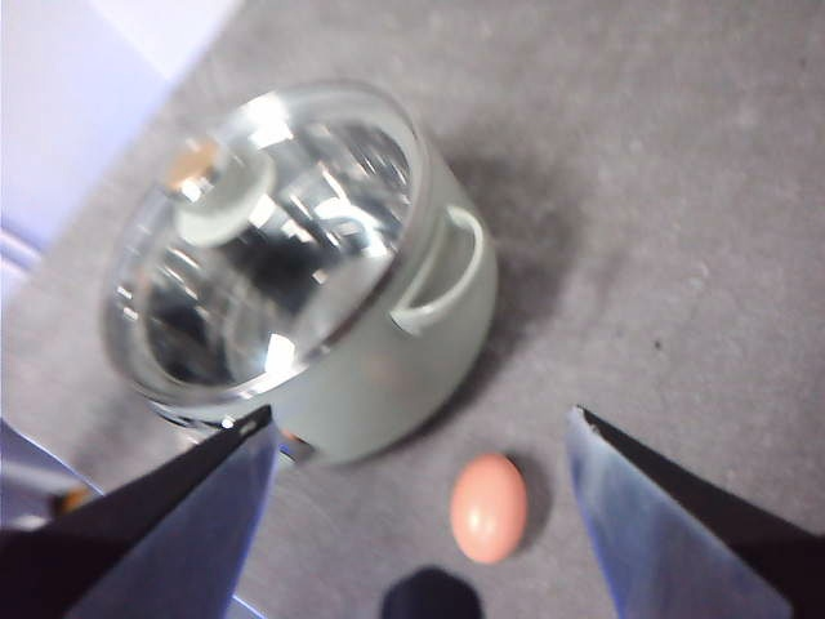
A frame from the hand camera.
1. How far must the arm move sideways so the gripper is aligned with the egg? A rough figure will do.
Right 4 cm.
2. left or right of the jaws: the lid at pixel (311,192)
Left.
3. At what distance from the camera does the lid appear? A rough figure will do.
45 cm.
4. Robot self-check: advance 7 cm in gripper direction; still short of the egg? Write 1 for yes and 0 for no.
1
